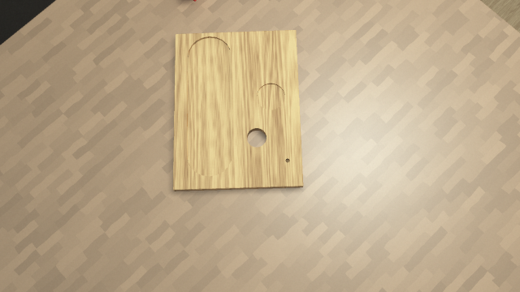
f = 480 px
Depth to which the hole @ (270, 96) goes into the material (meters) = 0.003
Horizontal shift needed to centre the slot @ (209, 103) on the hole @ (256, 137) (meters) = 0.069
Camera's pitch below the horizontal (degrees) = 77
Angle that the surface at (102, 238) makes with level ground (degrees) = 0
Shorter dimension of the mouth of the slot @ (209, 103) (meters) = 0.052
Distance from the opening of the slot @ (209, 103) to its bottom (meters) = 0.004
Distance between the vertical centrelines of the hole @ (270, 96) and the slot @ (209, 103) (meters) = 0.072
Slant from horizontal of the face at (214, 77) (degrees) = 0
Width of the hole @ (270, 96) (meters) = 0.033
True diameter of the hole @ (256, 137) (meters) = 0.023
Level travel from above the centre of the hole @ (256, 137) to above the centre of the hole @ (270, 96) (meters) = 0.052
